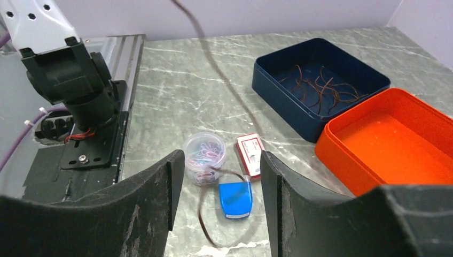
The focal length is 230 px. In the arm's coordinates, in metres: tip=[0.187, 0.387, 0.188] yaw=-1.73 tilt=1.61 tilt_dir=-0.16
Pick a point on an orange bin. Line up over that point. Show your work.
Orange bin: at (384, 144)
Spot straight below the gripper: (220, 241)
Error right in the picture ≈ 0.267 m
Error up in the picture ≈ 0.150 m
Picture right, in the arm's axes = (cos(yaw), sin(yaw)) = (cos(-1.73), sin(-1.73)) = (-0.159, -0.987)
Picture up, in the arm's axes = (-sin(yaw), cos(yaw)) = (0.987, -0.159)
Move = error right * picture right + error up * picture up = 0.267 * (-0.159, -0.987) + 0.150 * (0.987, -0.159) = (0.106, -0.287) m
Target = tip + move = (0.187, 0.387) + (0.106, -0.287) = (0.293, 0.100) m
Distance to move = sqrt(0.106^2 + (-0.287)^2) = 0.306 m
Lined up before the move (within 0.02 m)? 0.306 >= 0.02, so no
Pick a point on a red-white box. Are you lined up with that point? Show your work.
Red-white box: at (250, 146)
Spot straight below the gripper: (220, 241)
Error right in the picture ≈ 0.042 m
Error up in the picture ≈ 0.132 m
Picture right, in the arm's axes = (cos(yaw), sin(yaw)) = (cos(-1.73), sin(-1.73)) = (-0.159, -0.987)
Picture up, in the arm's axes = (-sin(yaw), cos(yaw)) = (0.987, -0.159)
Move = error right * picture right + error up * picture up = 0.042 * (-0.159, -0.987) + 0.132 * (0.987, -0.159) = (0.124, -0.062) m
Target = tip + move = (0.187, 0.387) + (0.124, -0.062) = (0.311, 0.325) m
Distance to move = sqrt(0.124^2 + (-0.062)^2) = 0.139 m
Lined up (within 0.02 m)? 0.139 >= 0.02, so no
